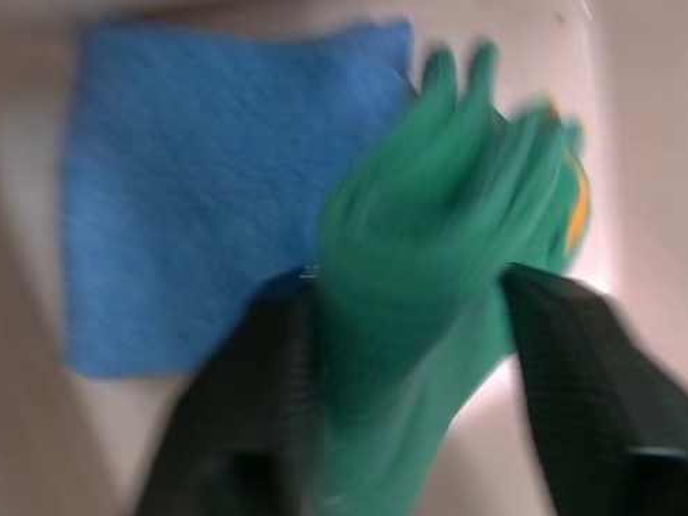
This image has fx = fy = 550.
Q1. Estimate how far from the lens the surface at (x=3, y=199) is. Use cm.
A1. Looks like 13.1 centimetres.

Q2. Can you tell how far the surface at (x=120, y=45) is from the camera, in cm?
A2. It's roughly 12.2 centimetres from the lens.

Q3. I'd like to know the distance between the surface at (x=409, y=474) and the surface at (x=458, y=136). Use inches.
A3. Just about 2.8 inches.

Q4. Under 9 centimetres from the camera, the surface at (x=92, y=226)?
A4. no

